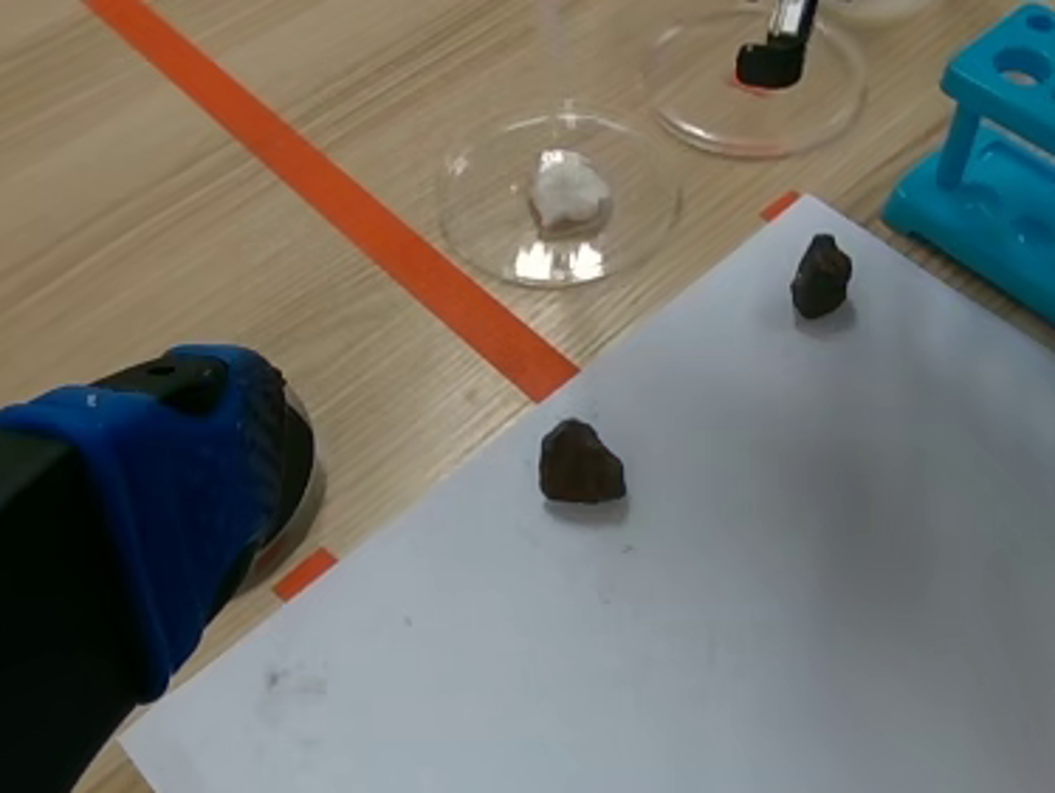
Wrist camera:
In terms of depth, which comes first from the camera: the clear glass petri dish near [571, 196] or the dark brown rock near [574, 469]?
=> The dark brown rock is nearer.
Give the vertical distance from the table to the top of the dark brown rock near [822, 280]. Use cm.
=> Its top is 2.0 centimeters up.
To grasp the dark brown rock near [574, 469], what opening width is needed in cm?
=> Looks like 2.5 centimeters.
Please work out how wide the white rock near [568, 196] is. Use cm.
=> Probably around 2.8 centimeters.
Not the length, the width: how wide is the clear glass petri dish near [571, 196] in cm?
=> Just about 9.3 centimeters.
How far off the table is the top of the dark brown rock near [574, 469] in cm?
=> It reaches 2.1 centimeters.
